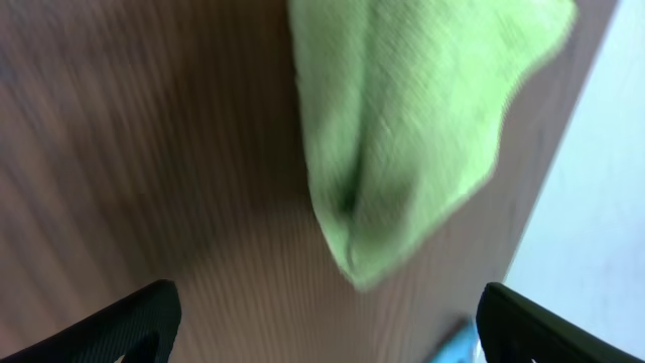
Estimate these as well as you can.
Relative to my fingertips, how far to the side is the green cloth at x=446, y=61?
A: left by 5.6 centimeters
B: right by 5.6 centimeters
B
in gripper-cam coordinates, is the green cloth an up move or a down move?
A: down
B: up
B
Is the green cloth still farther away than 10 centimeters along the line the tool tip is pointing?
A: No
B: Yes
A
